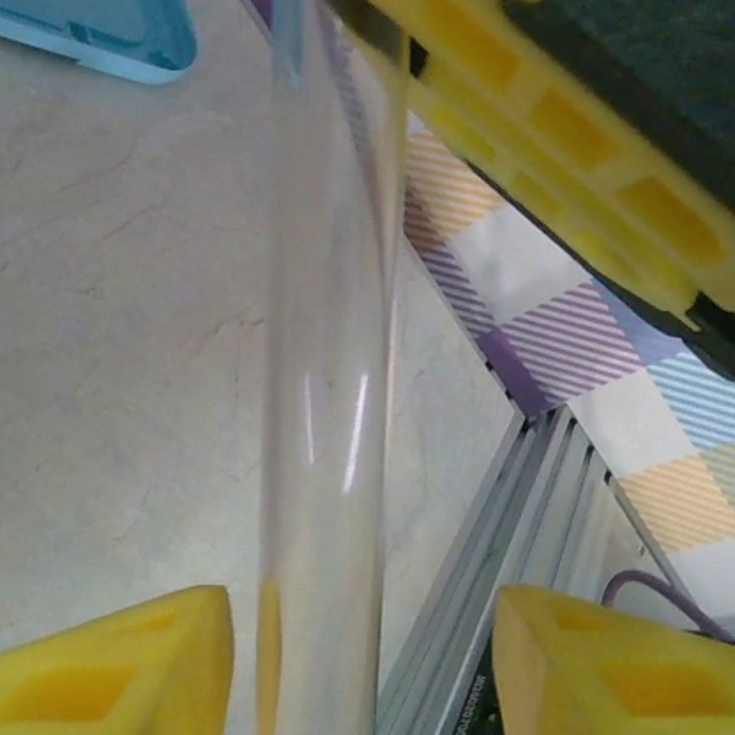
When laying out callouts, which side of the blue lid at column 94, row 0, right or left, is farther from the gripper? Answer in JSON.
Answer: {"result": "left"}
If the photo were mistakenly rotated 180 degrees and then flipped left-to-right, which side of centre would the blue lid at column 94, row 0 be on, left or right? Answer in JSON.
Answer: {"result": "left"}
